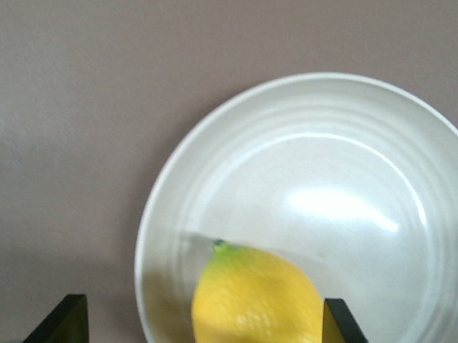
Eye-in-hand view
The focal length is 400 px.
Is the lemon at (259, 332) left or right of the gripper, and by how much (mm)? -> right: 22
